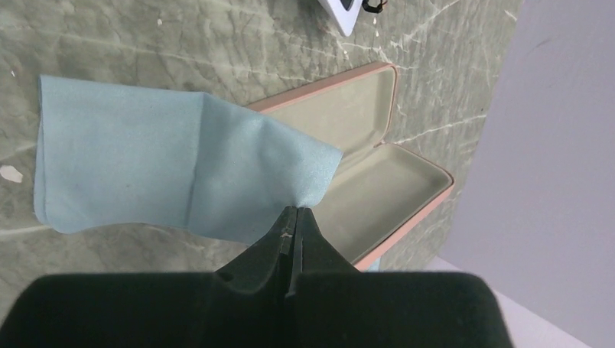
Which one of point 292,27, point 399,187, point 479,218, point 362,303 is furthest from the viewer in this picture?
point 479,218

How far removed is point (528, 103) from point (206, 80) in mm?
519

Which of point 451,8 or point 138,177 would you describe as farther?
point 451,8

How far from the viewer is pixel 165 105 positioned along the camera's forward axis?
150 millimetres

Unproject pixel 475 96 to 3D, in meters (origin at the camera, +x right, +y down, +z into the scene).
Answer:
(0.240, -0.111, 0.470)

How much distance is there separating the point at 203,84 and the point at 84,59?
52 mm

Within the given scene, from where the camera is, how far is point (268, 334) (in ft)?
0.18

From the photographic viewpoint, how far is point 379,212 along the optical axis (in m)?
0.23

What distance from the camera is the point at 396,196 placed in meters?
0.24

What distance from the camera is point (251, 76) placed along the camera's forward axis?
18.3cm

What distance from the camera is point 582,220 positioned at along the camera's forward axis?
51.6 cm

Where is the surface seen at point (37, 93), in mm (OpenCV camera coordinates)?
(-98, -29, 120)

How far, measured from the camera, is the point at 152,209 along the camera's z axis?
16.6 centimetres

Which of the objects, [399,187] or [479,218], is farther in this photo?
[479,218]

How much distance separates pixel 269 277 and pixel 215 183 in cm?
9.7

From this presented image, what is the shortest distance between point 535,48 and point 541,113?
0.10 m

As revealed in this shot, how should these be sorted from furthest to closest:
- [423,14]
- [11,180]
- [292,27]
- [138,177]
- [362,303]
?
[423,14], [292,27], [138,177], [11,180], [362,303]

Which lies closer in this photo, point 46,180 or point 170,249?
point 46,180

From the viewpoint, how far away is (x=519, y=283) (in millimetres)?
647

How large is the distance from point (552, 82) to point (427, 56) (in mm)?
277

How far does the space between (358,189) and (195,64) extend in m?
0.15

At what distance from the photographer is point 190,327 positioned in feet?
0.10

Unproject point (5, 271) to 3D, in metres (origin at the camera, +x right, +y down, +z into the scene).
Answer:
(-0.125, 0.040, 0.137)
